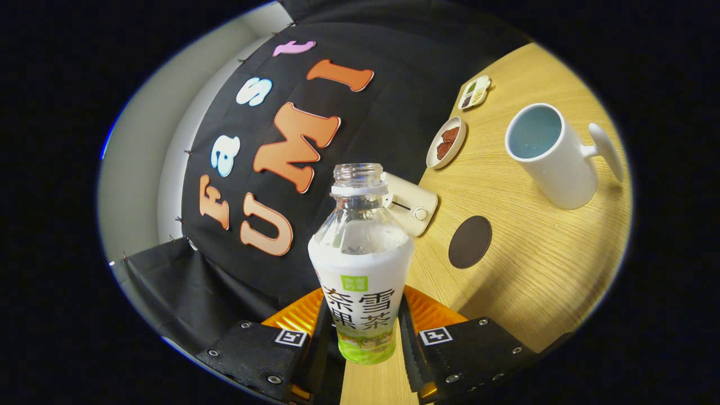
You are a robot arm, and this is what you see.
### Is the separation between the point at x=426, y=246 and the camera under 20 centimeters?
no

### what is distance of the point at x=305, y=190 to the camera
around 69.3 centimeters

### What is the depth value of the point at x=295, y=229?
around 74.8 centimeters

